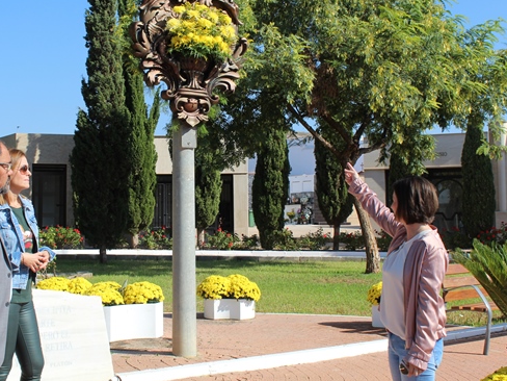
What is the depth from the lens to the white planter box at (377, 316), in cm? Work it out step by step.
Opposite edges: (372, 305), (378, 328)
Actual span parallel to the image plane ≈ 30.8 cm
Span in pixels = √((378 − 372)² + (328 − 305)²) = 24 px
Focal length ≈ 690 px
Depth = focal length × actual span / span in pixels = 690 × 30.8 / 24 = 885.5 cm
